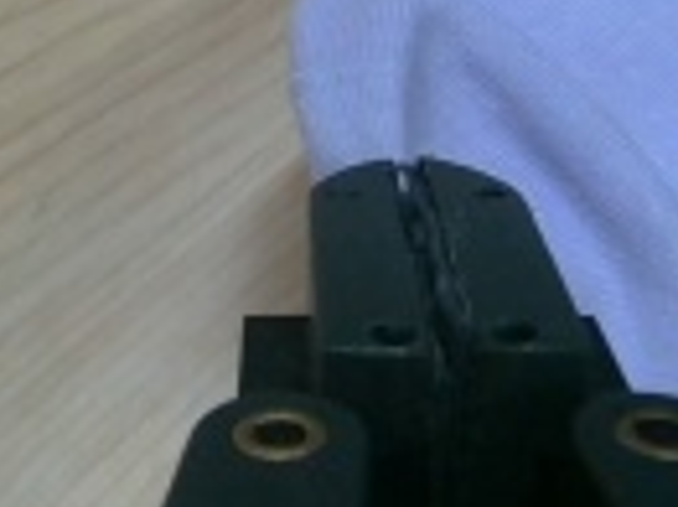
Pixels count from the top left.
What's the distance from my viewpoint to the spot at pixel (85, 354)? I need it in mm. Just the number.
151
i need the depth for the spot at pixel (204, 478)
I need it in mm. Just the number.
69
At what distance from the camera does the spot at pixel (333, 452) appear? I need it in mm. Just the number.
72
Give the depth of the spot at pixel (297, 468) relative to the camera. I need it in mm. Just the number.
71
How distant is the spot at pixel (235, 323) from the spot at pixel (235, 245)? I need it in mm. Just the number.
12
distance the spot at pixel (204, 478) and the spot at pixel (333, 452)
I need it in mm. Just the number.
8
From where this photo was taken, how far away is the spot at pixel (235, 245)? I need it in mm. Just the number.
161
